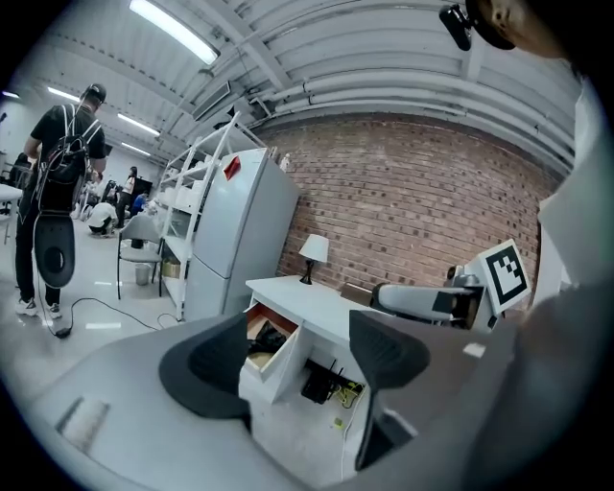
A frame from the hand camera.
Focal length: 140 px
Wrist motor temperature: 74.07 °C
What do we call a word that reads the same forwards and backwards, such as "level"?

A word that reads the same in both directions is called a palindrome.

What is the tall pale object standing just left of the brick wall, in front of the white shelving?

A refrigerator

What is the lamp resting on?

The lamp is on top of the white desk.

How far off is the point near 270,340 from point 295,189? Answer in cm. Digits only.

111.4

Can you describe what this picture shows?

A fisheye view from a gripper shows a white desk with an open drawer and a lamp by a brick wall, a fridge and shelves beside it, and people in a large bright room on the left.

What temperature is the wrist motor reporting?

74.07 °C

